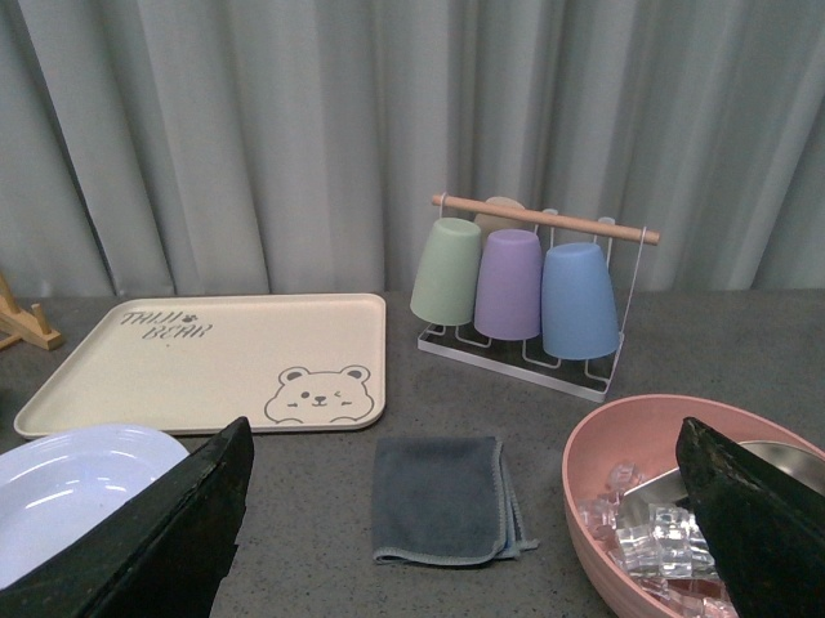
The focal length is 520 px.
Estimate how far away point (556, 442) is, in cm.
50.9
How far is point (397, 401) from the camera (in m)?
0.57
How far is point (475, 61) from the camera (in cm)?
66.8
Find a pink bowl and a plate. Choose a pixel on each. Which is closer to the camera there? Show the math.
Pink bowl: at (634, 428), depth ≈ 42.1 cm
Plate: at (290, 361), depth ≈ 62.9 cm
Depths: 42.1 < 62.9
Answer: pink bowl
